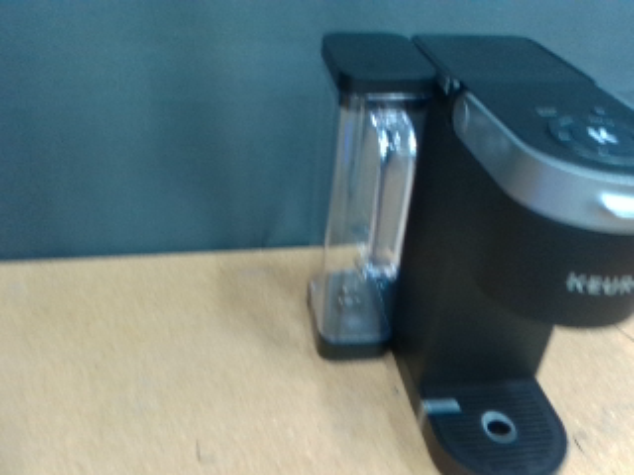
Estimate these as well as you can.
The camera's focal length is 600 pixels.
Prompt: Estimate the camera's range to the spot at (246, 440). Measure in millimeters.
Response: 536 millimeters

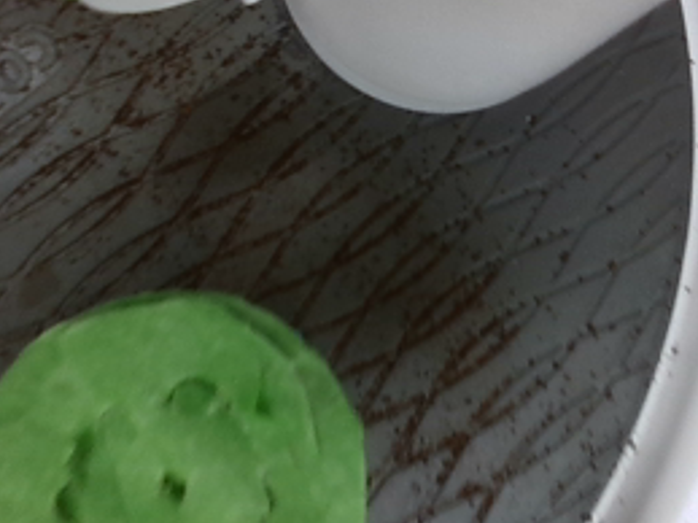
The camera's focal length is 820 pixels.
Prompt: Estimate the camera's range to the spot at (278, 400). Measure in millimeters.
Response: 113 millimeters

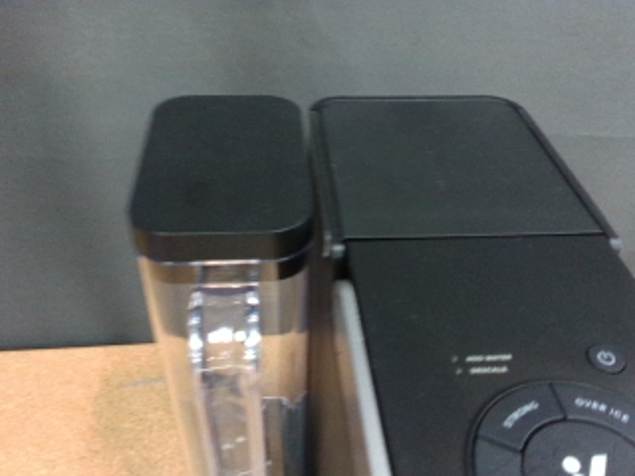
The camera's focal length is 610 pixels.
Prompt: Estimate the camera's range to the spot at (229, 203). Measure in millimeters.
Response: 257 millimeters

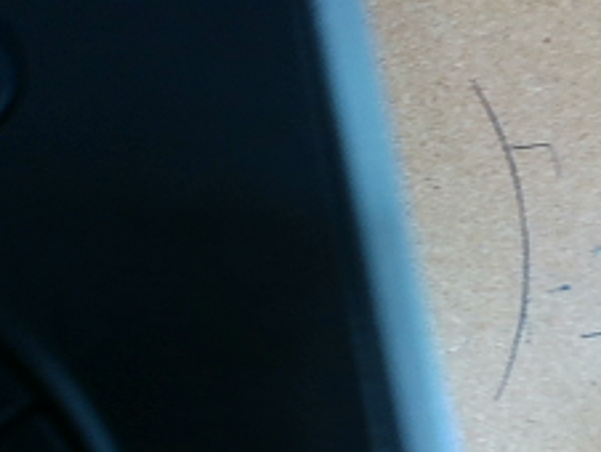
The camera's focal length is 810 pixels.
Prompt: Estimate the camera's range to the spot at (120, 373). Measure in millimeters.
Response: 62 millimeters

